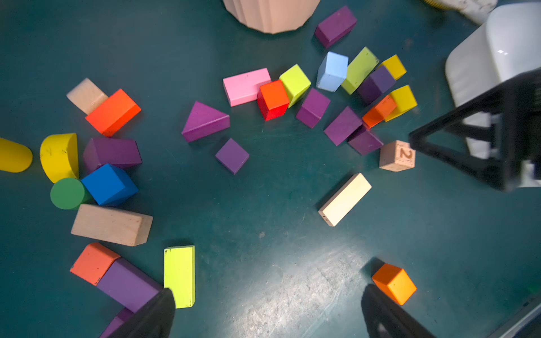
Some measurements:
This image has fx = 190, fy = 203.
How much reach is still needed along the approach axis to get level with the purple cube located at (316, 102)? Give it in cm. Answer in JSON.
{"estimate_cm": 19.2}
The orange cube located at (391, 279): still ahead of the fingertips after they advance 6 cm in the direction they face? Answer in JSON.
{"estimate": true}
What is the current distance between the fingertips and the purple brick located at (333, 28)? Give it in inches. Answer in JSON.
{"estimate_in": 12.6}
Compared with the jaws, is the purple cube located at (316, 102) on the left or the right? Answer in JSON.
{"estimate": "right"}
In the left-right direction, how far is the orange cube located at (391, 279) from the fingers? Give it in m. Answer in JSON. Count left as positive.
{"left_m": -0.152}
